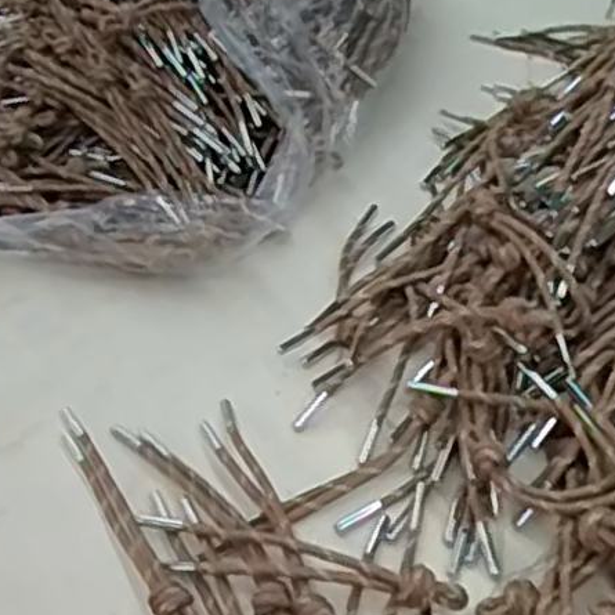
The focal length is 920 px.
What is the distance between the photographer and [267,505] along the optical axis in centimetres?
43.3

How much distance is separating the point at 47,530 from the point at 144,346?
118mm

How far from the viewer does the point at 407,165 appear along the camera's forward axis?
64.7cm

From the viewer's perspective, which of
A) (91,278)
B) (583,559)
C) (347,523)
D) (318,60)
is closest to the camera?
(583,559)

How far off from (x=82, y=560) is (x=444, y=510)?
16.7cm

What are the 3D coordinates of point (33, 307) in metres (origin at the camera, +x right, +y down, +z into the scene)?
(-0.165, -0.001, 0.559)

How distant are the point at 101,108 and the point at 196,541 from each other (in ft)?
1.01

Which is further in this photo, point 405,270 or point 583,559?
point 405,270

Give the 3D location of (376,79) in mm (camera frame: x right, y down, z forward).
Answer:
(52, -170, 678)

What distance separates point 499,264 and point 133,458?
0.715 feet

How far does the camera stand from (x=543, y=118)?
631mm

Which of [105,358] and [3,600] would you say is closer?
[3,600]

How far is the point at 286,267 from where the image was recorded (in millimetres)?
570

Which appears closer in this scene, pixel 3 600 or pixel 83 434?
pixel 3 600

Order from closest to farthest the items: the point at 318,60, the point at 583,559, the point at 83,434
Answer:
the point at 583,559, the point at 83,434, the point at 318,60

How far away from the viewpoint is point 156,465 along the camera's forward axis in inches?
18.32

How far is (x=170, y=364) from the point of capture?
20.07 inches

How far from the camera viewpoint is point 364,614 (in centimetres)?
40.2

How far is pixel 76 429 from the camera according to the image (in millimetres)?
489

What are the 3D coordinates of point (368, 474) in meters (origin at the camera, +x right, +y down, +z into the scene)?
(0.029, 0.080, 0.453)

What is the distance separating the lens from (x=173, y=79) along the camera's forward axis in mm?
609

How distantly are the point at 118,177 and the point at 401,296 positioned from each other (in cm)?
20.8

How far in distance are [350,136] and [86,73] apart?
0.615 ft
